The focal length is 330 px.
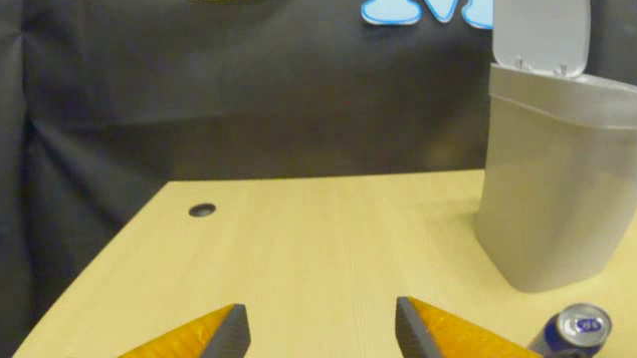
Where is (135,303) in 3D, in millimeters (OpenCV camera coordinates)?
(-251, 198, 361)

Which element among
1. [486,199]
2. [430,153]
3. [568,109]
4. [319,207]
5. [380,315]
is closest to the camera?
[568,109]

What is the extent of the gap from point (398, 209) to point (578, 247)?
0.345 meters

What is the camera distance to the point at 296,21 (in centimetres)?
60.0

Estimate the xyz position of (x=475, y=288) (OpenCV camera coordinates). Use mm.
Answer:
(211, 170, 374)

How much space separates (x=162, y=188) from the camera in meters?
0.722

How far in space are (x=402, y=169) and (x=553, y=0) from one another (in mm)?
549

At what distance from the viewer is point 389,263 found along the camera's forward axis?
44.6 centimetres

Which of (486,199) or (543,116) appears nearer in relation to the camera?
(543,116)

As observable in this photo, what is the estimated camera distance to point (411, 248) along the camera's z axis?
0.475 meters

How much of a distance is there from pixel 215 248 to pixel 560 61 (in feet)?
2.257

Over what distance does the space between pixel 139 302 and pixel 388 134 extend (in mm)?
621

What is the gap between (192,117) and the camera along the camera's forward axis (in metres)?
0.688

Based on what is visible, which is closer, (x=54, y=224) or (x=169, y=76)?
(x=169, y=76)

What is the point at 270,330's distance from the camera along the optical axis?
335 mm

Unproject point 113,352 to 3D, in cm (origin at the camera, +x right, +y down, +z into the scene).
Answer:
(-24.4, 24.1, 27.3)

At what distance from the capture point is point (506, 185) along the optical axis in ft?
1.256

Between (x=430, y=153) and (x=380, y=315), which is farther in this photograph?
(x=430, y=153)

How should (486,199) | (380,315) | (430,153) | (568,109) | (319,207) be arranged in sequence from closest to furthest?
(568,109)
(380,315)
(486,199)
(319,207)
(430,153)

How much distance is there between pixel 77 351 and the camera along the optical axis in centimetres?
25.7

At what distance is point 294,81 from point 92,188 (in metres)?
0.668

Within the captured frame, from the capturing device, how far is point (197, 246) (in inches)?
19.66

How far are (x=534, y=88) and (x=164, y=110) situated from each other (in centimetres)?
72.4
